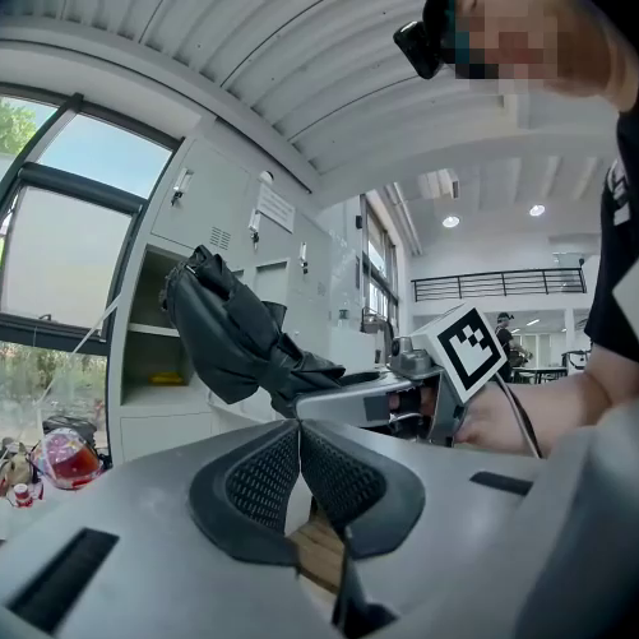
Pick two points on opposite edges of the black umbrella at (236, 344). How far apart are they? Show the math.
Real span ≈ 10.7 cm
Edges: (201, 379), (280, 304)
Span in the image = √((280 − 201)² + (379 − 304)²) = 109 px
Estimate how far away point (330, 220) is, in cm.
203.2
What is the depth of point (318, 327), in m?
0.96
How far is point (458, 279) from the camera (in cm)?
476.1
